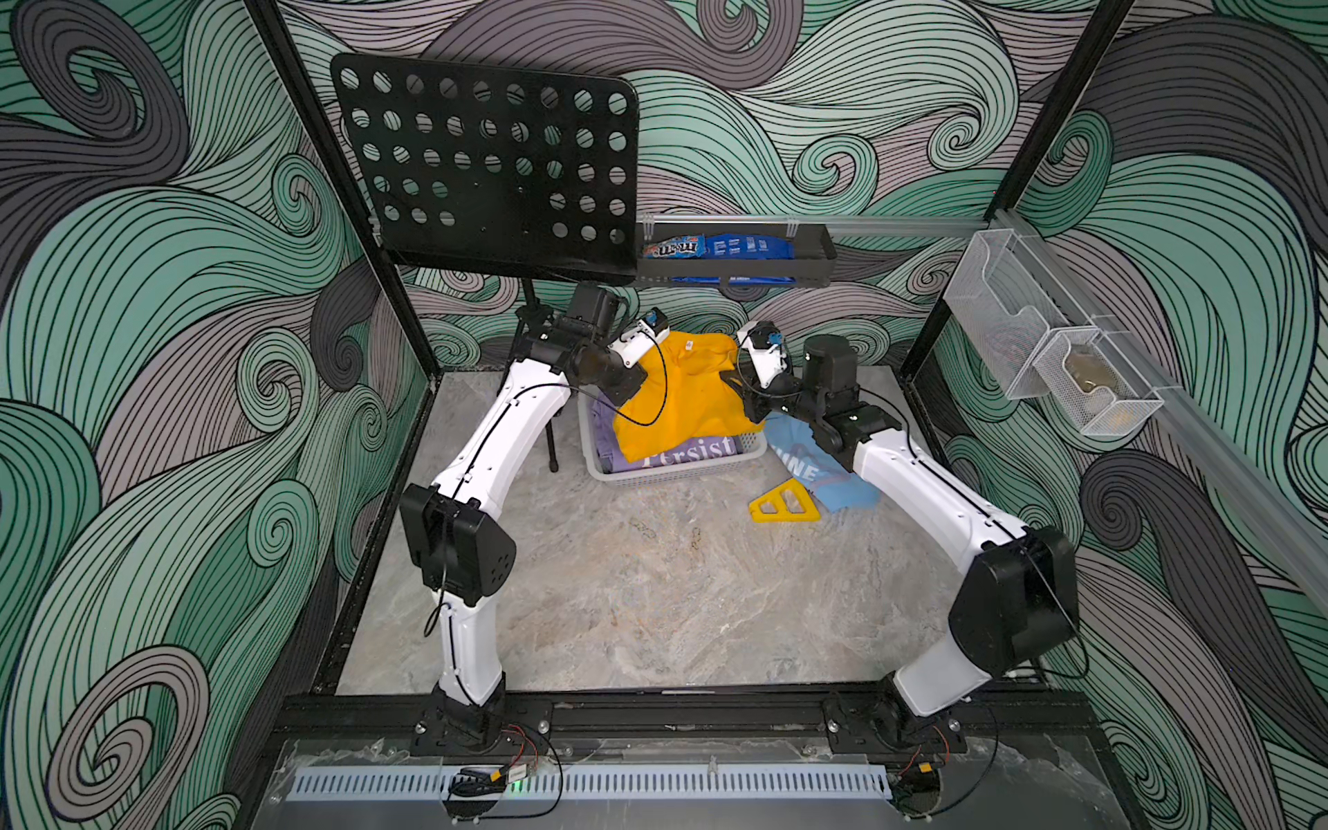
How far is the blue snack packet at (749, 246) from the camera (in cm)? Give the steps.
Real span ≈ 16.6 cm
Opposite edges: (705, 246), (793, 246)
Span in the image = 793 - 705 = 88 px
Focal length ≈ 500 px
Depth = focal length · real span / span in the image = 500 · 16.6 / 88 = 94.3 cm
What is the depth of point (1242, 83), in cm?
57.7
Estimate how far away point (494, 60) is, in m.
0.783
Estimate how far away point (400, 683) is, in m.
0.793
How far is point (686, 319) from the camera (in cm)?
118.0
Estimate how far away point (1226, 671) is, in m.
0.593
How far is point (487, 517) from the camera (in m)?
0.493
